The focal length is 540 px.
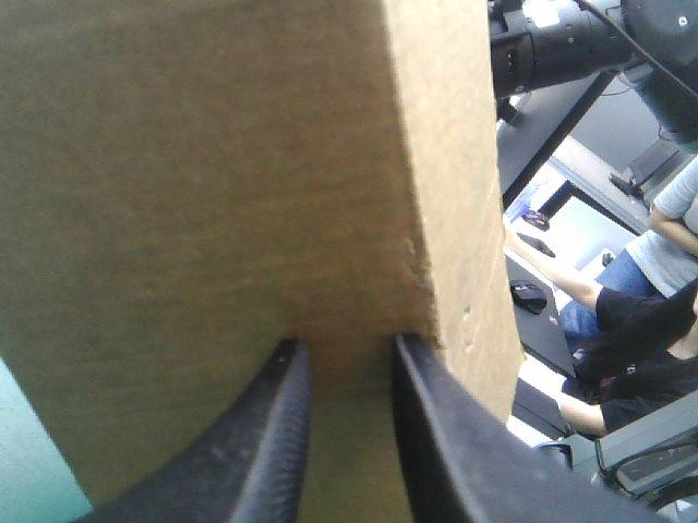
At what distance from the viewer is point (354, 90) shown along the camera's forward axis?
0.09m

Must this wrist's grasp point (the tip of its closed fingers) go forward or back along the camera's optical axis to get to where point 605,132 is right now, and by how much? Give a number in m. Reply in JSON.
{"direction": "forward", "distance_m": 2.266}

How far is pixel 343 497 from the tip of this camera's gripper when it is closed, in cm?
3.7

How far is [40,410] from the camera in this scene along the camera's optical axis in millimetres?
134

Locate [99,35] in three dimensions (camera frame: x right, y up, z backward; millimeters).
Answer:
(-43, 35, -95)

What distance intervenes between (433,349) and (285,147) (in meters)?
0.05

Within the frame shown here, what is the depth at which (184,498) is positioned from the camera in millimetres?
63

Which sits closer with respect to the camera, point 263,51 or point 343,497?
point 263,51

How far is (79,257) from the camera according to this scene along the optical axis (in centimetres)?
11.4

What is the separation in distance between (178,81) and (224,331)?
0.174ft

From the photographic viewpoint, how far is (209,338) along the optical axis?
0.12 metres

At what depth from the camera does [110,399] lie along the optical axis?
130 mm

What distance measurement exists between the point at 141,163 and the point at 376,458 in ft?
0.28

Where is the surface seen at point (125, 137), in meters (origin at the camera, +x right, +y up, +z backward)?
(-0.041, 0.018, -0.102)

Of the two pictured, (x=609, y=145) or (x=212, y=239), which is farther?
(x=609, y=145)

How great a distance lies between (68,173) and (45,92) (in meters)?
0.02

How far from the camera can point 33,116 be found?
0.10 metres

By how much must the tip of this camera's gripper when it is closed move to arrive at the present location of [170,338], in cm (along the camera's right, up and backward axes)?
(-4.0, 0.9, 0.0)

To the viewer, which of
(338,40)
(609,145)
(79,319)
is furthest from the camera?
(609,145)

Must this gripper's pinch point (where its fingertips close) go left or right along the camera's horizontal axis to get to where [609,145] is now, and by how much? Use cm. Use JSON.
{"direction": "right", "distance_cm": 116.5}

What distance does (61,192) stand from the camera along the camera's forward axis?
4.26 inches

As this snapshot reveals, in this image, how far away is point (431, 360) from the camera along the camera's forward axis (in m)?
0.10

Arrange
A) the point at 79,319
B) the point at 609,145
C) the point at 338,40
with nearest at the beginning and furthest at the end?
the point at 338,40, the point at 79,319, the point at 609,145

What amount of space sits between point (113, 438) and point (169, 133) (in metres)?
0.08

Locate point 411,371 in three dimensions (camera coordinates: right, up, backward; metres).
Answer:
(0.012, -0.025, -0.099)

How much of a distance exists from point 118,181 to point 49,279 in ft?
0.10
